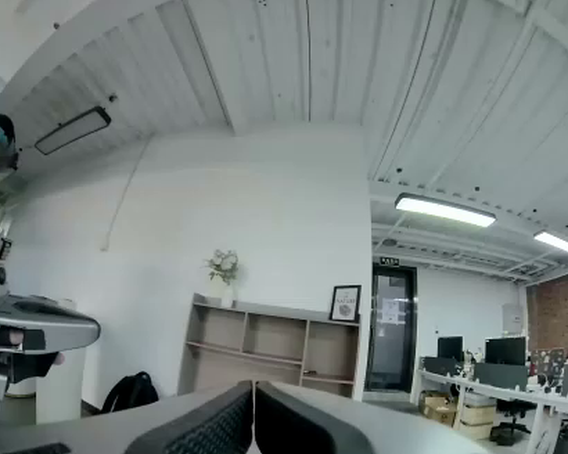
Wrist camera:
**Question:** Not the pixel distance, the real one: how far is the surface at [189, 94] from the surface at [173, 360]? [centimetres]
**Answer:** 216.9

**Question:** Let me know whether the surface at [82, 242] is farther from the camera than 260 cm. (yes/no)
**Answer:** No.

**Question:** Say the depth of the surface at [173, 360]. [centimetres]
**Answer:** 90.9

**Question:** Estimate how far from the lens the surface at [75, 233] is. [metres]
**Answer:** 1.306

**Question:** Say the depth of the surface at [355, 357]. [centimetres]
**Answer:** 95.4

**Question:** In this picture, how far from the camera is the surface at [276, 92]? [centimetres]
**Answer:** 173.7

